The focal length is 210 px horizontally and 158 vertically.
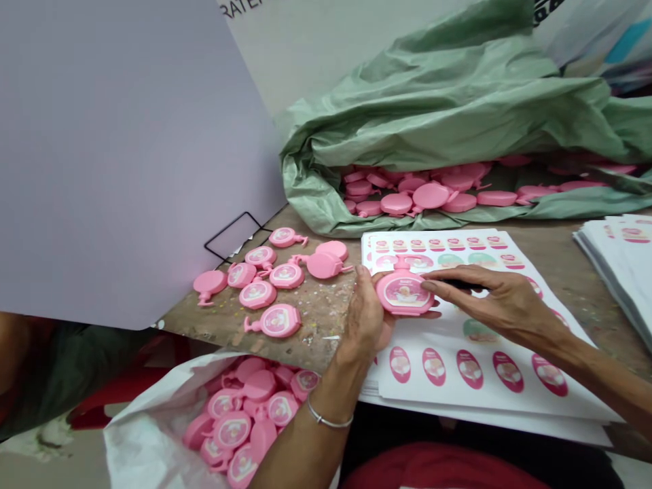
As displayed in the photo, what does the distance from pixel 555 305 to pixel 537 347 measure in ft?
0.575

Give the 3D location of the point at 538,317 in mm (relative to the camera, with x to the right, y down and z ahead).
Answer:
(178, 82, 178)

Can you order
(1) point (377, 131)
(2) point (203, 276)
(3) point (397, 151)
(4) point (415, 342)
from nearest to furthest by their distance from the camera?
(4) point (415, 342) → (1) point (377, 131) → (3) point (397, 151) → (2) point (203, 276)

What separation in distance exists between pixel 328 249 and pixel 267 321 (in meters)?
0.204

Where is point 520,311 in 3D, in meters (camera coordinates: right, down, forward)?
(0.168, 0.077, 0.183)

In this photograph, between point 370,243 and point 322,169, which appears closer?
point 370,243

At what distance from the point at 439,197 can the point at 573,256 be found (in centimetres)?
25.4

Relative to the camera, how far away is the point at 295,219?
576 millimetres

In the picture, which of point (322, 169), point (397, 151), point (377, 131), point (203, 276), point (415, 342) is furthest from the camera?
point (322, 169)

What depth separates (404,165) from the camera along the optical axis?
0.409 m

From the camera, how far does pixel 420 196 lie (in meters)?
0.436

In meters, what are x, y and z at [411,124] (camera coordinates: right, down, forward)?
(0.143, -0.266, 0.348)

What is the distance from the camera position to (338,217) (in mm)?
454

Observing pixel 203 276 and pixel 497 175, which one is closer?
pixel 203 276

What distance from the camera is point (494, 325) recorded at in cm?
19.0

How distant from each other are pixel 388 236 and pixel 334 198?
0.530 feet

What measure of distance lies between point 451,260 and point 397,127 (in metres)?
0.317

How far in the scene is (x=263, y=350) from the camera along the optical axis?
0.344 metres

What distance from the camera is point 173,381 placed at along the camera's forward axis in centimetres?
40.2

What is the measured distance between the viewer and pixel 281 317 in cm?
35.1

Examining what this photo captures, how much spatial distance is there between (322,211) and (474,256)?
306mm

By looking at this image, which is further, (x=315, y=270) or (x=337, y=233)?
(x=337, y=233)

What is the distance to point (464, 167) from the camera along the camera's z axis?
0.510 meters
